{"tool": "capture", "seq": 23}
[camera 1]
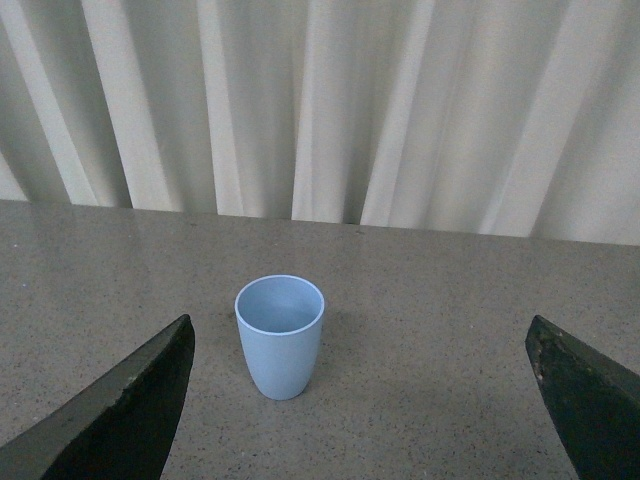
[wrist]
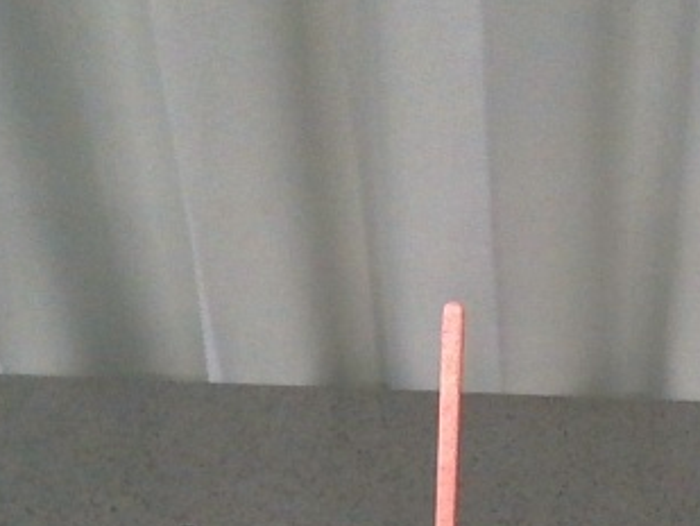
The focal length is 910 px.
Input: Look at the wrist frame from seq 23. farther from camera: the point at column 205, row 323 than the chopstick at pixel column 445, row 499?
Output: Yes.
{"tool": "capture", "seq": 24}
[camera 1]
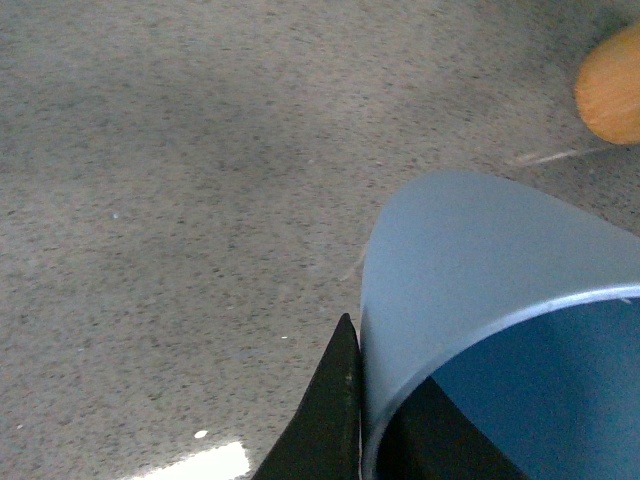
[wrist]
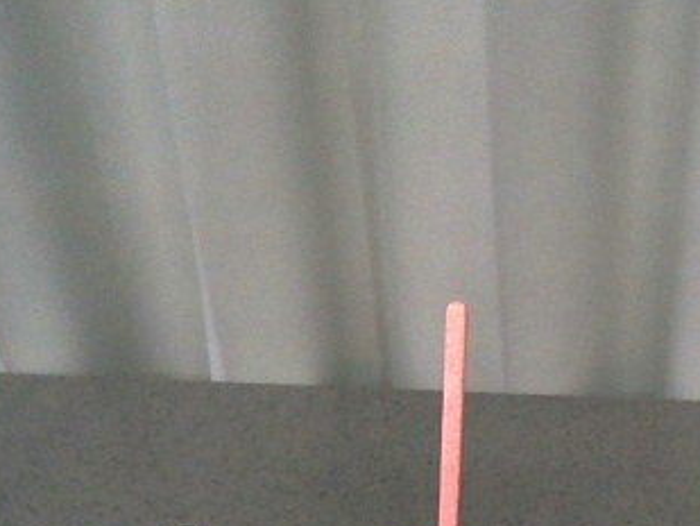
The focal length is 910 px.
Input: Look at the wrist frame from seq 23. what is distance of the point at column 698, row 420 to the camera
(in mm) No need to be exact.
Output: 588
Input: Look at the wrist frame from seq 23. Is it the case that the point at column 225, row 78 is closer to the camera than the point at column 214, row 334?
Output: Yes.
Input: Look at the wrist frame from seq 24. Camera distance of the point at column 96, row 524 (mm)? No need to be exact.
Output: 555
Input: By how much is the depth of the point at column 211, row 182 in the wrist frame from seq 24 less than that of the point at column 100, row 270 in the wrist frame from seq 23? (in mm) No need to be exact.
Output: 102
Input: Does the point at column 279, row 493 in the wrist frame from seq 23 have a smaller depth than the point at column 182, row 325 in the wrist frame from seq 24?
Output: Yes.
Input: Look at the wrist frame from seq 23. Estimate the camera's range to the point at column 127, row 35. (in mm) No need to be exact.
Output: 629
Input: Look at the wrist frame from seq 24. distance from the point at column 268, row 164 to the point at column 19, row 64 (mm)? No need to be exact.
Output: 173
